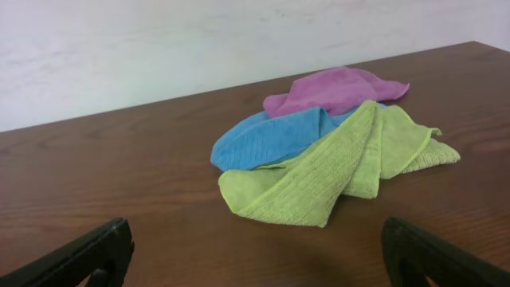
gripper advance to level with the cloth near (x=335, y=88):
36 centimetres.
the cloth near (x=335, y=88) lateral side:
Right.
